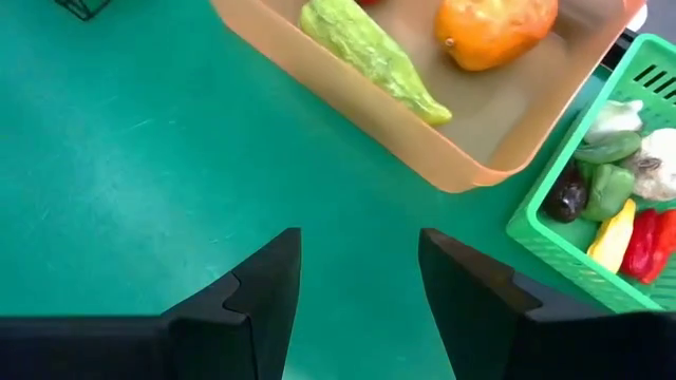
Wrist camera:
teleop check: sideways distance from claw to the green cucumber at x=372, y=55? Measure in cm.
1.2 cm to the right
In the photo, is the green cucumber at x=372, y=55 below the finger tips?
no
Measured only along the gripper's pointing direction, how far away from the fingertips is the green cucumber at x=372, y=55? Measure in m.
about 0.130 m
